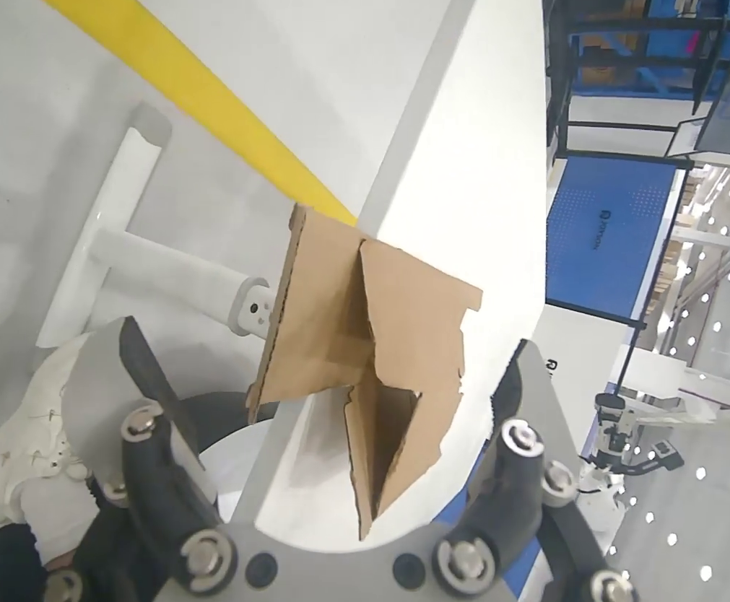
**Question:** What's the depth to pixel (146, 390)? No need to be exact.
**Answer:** 8 cm

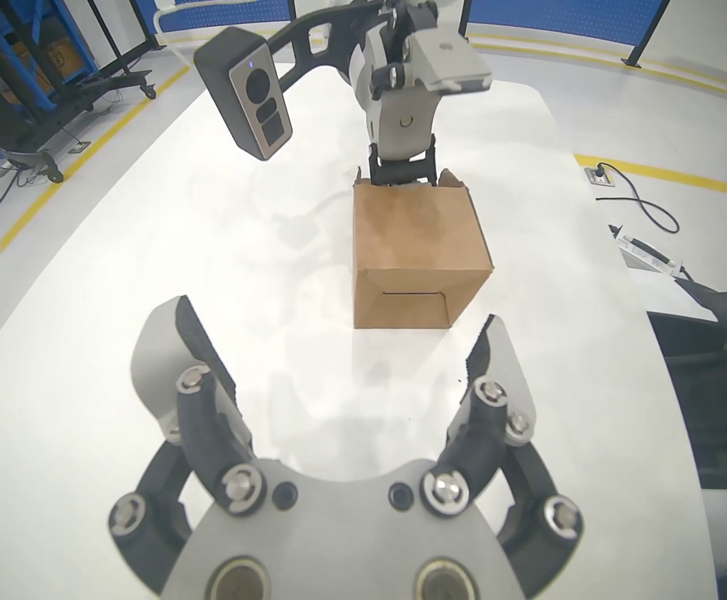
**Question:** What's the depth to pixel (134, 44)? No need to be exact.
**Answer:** 232 cm

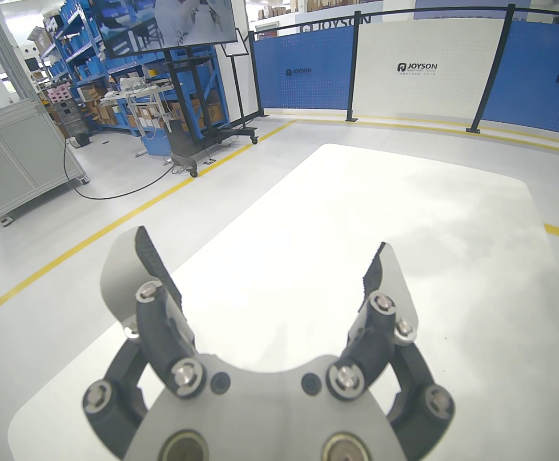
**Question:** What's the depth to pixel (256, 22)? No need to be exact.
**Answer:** 333 cm

